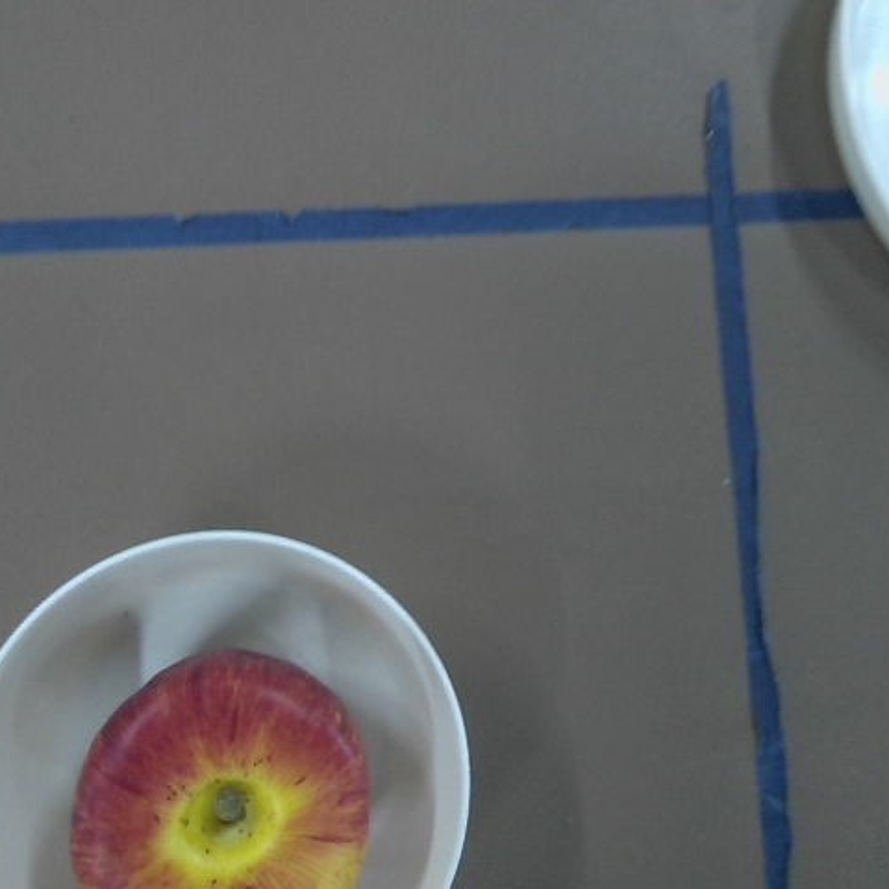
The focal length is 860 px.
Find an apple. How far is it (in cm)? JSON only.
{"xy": [223, 778], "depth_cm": 19.9}
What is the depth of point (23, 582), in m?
0.24
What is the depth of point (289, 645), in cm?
23.5
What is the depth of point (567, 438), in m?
0.26
